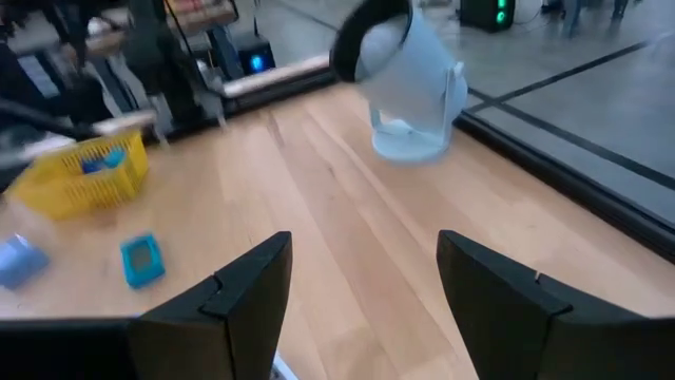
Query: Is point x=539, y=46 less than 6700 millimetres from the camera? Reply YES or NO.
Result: YES.
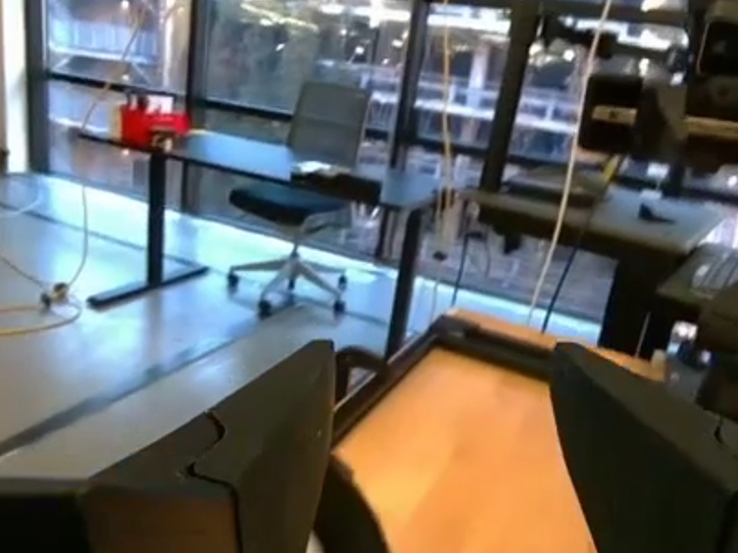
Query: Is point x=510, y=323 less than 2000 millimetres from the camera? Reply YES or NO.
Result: YES.
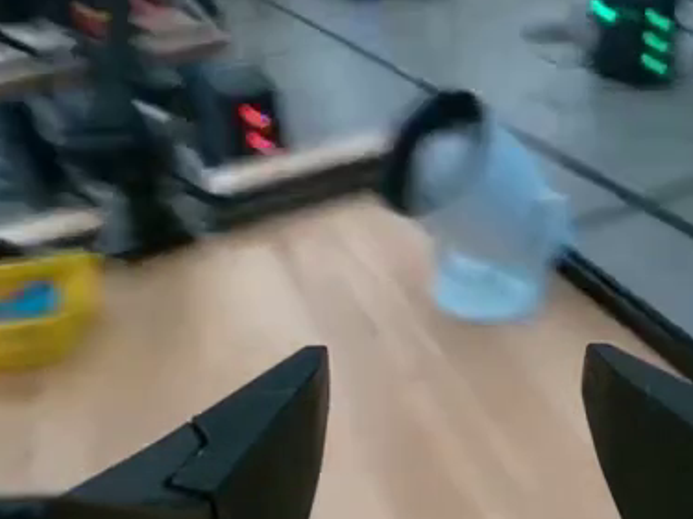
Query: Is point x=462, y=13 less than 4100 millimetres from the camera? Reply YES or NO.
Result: NO.
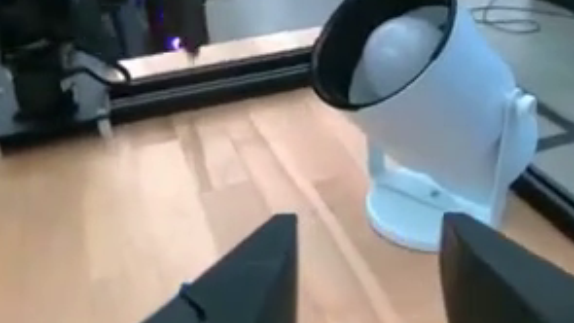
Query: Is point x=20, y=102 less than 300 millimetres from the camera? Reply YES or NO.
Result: NO.
